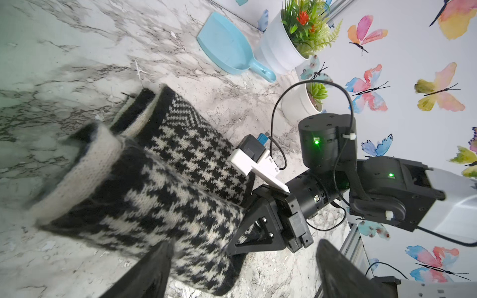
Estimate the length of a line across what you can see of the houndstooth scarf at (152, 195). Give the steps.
True size ≈ 20.7 cm
Endpoints: (130, 254), (189, 103)
Size in the image = √((189 − 130)² + (254 − 103)²) = 162 px
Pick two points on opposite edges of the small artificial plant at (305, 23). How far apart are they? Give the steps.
True size ≈ 9.8 cm
Endpoints: (287, 33), (328, 13)
Size in the image = √((328 − 287)² + (33 − 13)²) = 46 px
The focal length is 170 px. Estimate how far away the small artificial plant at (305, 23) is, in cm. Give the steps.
Distance = focal length × true size ÷ size in the image = 170 × 9.8 ÷ 46 = 36.2 cm
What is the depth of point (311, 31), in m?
0.386
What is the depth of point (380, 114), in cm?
57.0
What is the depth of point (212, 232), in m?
0.171
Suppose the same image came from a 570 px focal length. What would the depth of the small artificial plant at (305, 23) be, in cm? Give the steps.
Distance = focal length × true size ÷ size in the image = 570 × 9.8 ÷ 46 = 121.4 cm
